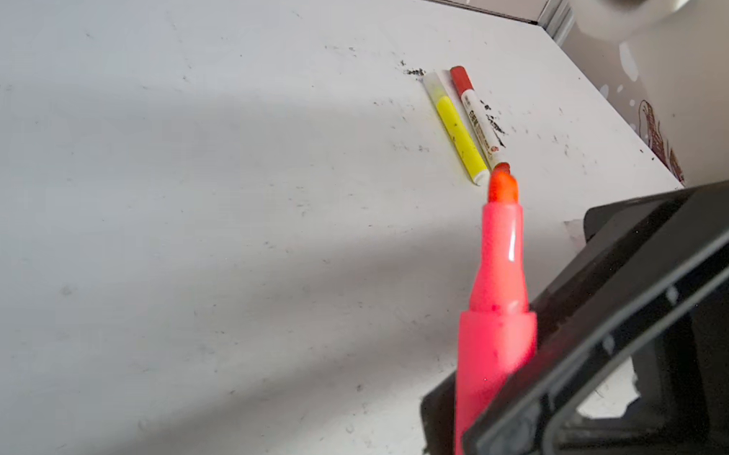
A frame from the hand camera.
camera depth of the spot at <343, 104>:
42 cm.
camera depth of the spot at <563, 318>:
9 cm.
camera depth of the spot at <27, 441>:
21 cm.
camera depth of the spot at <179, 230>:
29 cm.
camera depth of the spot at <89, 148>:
31 cm.
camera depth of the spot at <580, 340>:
8 cm.
